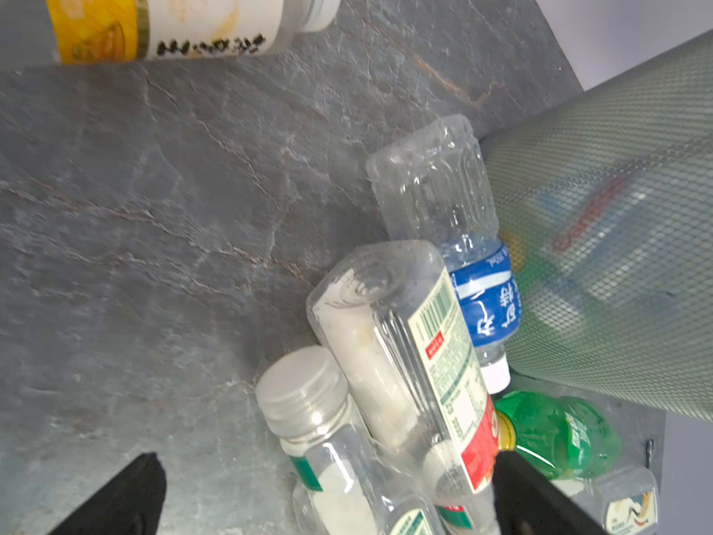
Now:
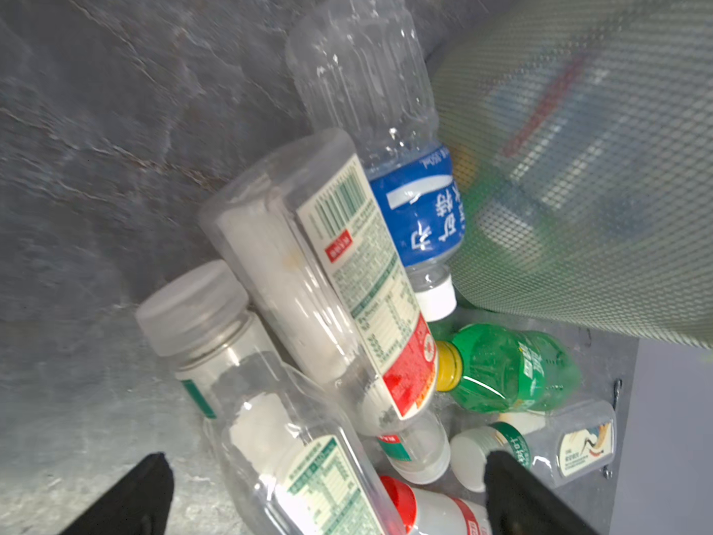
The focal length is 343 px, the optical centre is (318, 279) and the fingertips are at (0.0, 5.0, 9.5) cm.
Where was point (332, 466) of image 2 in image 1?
out of view
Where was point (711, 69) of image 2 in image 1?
out of view
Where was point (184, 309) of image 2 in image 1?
[305, 397]
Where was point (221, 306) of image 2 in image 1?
[332, 394]
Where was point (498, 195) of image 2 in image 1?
[550, 285]
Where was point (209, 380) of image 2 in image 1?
[322, 459]
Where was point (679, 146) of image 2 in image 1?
[710, 264]
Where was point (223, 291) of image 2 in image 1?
[333, 380]
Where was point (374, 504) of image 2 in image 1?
out of view
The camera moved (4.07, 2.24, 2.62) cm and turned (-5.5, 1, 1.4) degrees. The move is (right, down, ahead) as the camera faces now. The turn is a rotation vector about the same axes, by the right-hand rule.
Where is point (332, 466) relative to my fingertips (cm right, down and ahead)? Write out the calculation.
In image 1: out of view, so can't triangulate
Depth ≈ 14.2 cm
Right of the camera ≈ 0.6 cm
Down from the camera ≈ 7.2 cm
Offset = (right, down, depth) - fingertips = (0.6, 7.2, 14.2) - (0.0, 5.0, 9.5) = (0.6, 2.2, 4.7) cm
Between the fingers? no
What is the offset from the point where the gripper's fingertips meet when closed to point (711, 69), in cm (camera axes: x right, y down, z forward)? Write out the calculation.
In image 1: out of view, so can't triangulate
Depth ≈ 12.0 cm
Right of the camera ≈ 13.8 cm
Down from the camera ≈ -6.9 cm
Offset = (right, down, depth) - fingertips = (13.8, -6.9, 12.0) - (0.0, 5.0, 9.5) = (13.8, -11.9, 2.5) cm
Between the fingers? no
